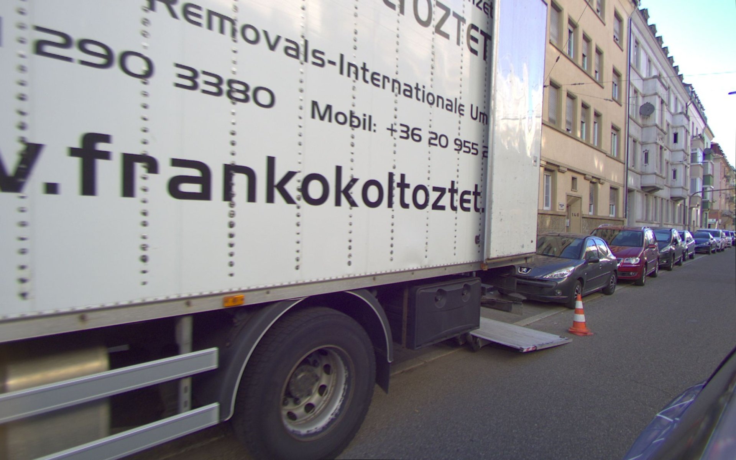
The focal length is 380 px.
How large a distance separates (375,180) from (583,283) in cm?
693

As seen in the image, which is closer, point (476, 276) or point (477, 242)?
point (477, 242)

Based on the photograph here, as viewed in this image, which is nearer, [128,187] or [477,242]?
[128,187]

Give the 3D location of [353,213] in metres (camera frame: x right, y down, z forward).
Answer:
(-0.06, -0.08, 2.55)

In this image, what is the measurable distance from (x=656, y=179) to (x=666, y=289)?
22.1 meters

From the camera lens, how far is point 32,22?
1.40 m

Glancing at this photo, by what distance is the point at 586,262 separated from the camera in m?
7.69

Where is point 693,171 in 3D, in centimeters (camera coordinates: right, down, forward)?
(3694, -581, 4250)

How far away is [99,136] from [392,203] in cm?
177

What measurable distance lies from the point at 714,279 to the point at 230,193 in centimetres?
1465

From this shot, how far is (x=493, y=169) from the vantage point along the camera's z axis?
11.4ft

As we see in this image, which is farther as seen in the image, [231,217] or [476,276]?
[476,276]

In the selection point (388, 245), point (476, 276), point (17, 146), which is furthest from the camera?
point (476, 276)

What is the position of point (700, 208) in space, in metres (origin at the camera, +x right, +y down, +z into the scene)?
(41.48, -2.00, 46.82)

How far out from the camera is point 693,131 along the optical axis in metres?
42.2

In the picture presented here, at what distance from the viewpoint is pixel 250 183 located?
2.03m

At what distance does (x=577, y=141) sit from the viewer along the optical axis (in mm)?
17689

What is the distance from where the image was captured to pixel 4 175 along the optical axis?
140 centimetres

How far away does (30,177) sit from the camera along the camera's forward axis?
141 cm

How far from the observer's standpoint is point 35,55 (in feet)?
4.66

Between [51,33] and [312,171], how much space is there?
4.19 feet

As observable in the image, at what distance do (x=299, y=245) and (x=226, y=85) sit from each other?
92 centimetres

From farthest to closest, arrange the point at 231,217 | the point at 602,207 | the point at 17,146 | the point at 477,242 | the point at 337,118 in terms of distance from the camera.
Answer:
the point at 602,207 → the point at 477,242 → the point at 337,118 → the point at 231,217 → the point at 17,146
